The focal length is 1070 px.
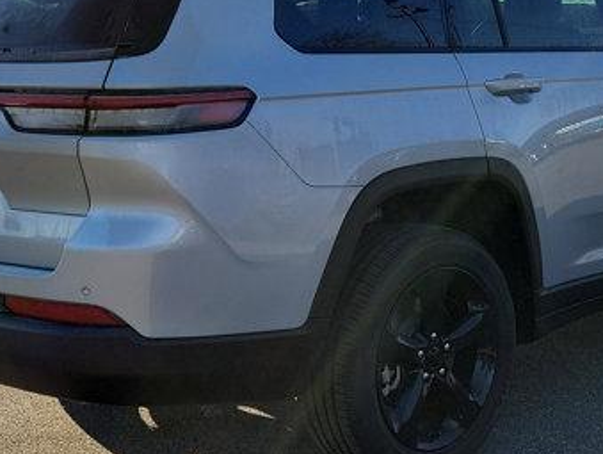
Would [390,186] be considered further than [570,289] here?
No

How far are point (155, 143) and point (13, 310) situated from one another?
25.2 inches

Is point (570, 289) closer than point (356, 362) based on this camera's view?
No

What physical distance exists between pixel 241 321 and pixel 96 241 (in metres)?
0.44

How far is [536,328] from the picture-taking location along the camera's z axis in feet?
12.4

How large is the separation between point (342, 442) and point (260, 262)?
0.70m

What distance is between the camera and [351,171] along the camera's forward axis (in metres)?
3.03

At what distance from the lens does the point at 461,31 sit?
349 cm

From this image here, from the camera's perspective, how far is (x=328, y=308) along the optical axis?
10.1 feet

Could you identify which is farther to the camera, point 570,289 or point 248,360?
point 570,289

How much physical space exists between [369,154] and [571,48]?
3.81 feet

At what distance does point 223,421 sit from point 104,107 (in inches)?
66.3

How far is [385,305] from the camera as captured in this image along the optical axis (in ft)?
10.6

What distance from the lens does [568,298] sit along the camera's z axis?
3.84 metres

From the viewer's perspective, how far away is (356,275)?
322 cm

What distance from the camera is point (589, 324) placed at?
5276 mm

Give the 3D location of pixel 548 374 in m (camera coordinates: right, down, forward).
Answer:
(1.05, 0.63, 4.54)

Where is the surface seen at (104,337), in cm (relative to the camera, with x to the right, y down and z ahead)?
(-51, 28, 282)

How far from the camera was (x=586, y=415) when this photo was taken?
13.3 ft

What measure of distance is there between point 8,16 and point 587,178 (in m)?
2.02

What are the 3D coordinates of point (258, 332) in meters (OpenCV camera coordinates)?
(-0.12, 0.29, 2.96)
